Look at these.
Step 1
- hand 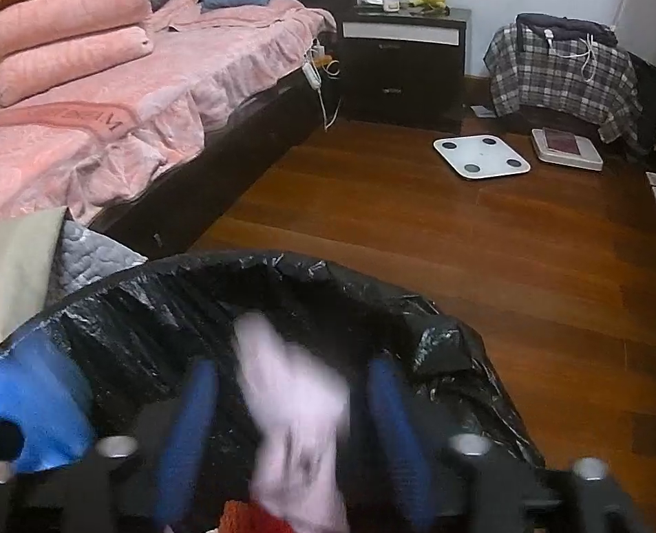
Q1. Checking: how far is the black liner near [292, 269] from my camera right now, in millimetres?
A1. 266 millimeters from the camera.

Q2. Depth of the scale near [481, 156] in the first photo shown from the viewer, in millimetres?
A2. Roughly 1409 millimeters from the viewpoint.

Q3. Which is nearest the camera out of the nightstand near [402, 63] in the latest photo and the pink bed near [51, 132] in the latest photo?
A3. The pink bed is nearer the lens.

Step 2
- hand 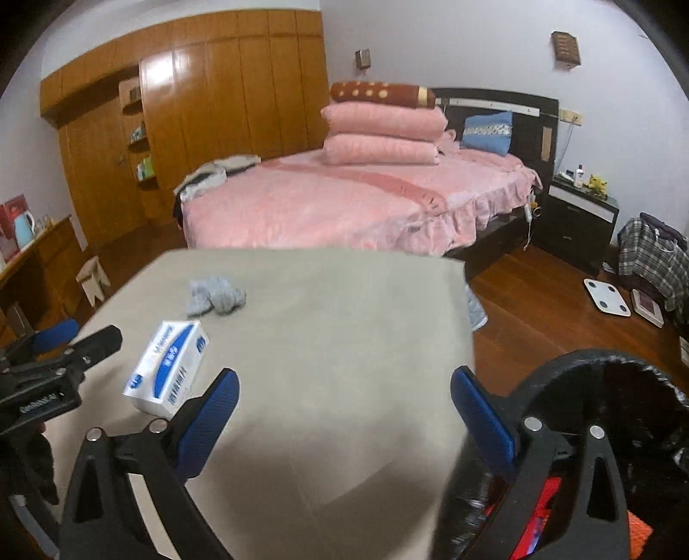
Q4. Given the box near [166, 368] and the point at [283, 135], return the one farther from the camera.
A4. The point at [283, 135] is further away.

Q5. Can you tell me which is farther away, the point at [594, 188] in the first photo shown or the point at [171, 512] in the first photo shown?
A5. The point at [594, 188] in the first photo shown sits farther back.

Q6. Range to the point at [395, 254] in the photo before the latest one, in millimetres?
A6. It's about 1074 millimeters away.

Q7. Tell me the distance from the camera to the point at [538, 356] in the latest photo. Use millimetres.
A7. 756 millimeters, roughly.

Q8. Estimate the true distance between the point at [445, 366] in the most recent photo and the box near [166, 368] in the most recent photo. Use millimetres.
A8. Around 253 millimeters, point to point.

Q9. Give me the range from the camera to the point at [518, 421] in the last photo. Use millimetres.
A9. It's 64 millimeters away.

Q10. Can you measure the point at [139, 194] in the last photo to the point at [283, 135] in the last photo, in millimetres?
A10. About 1943 millimeters apart.

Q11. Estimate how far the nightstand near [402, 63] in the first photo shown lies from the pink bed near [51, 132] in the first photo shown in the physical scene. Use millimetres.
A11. It's about 1240 millimeters.

